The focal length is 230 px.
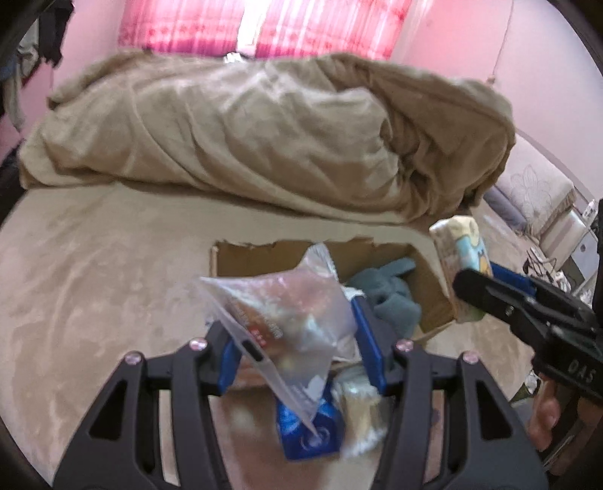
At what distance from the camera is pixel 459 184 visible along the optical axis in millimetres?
410

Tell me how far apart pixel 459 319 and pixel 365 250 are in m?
0.160

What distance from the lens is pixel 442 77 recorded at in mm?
263

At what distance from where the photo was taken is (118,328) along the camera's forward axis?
0.170m

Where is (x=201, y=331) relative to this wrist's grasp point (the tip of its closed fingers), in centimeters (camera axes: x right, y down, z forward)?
(-9.7, 5.2, 7.2)

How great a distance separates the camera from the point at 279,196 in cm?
35.5

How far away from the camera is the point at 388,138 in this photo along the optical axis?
15.17 inches

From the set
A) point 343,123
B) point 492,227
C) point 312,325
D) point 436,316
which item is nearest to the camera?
point 312,325

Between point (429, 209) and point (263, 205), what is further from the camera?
point (429, 209)

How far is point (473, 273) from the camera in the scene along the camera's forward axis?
0.098 metres

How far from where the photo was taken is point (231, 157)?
1.048 ft

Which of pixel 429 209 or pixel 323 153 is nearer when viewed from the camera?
pixel 323 153

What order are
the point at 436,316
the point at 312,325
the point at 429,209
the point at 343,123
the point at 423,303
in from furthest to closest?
the point at 429,209 → the point at 343,123 → the point at 423,303 → the point at 436,316 → the point at 312,325

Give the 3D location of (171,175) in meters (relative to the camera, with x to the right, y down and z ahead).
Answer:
(-0.203, -0.108, 0.315)

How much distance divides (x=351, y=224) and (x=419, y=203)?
19.9cm

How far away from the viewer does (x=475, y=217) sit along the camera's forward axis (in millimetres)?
681

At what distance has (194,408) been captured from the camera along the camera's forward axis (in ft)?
0.153

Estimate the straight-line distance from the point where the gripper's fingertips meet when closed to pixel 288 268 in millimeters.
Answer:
113

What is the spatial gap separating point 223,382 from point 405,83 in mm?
472

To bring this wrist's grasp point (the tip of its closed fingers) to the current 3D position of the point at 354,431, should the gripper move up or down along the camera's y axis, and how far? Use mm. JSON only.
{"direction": "down", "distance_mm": 114}

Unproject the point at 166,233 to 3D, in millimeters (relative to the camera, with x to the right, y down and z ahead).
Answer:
(-180, -14, 277)

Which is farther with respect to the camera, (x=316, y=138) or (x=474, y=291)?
(x=316, y=138)

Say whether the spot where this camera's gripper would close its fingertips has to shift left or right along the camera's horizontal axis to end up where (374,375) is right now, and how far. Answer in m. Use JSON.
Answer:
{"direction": "right", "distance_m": 0.027}

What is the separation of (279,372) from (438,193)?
55.0 cm

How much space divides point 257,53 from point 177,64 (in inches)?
80.94

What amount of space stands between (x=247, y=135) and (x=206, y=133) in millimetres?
64

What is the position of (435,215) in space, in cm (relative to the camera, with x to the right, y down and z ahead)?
(36.9, -7.7, 55.2)
